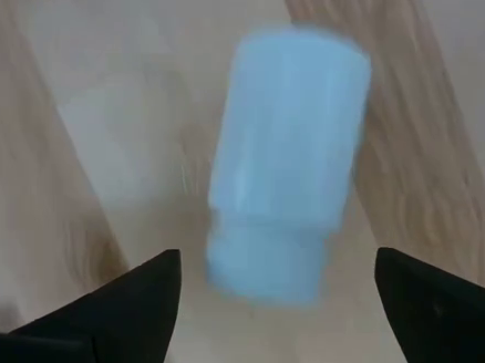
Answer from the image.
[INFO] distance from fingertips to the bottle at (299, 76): 54 mm
